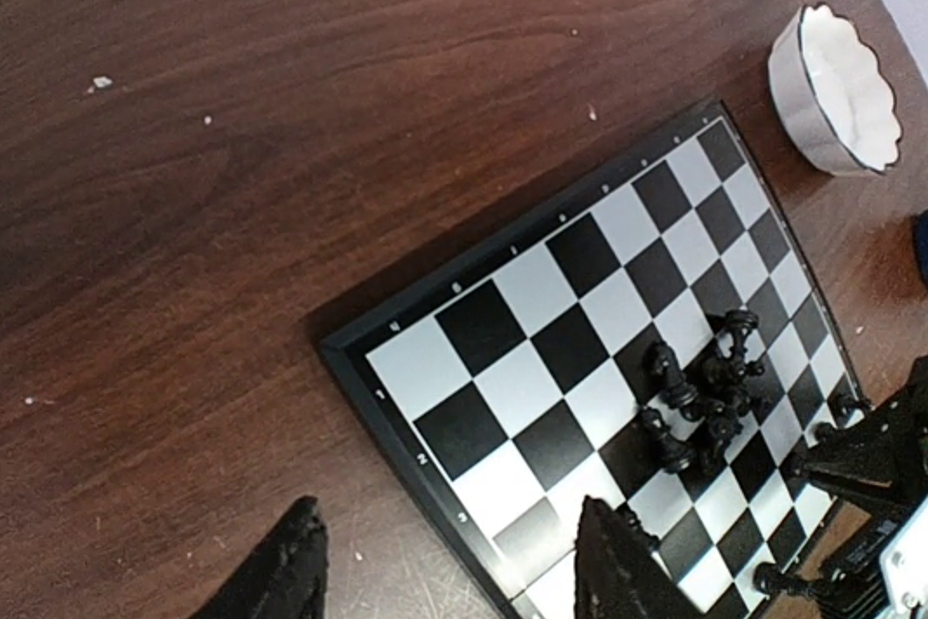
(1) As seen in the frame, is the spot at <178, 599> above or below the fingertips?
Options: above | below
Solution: below
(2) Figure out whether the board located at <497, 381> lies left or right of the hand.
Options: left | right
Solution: right
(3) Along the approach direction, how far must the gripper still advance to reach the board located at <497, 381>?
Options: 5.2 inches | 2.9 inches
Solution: 5.2 inches
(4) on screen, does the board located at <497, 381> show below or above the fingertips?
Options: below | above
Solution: above
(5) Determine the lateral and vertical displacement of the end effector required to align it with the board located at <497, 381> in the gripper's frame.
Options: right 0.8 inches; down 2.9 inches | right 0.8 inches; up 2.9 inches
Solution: right 0.8 inches; down 2.9 inches
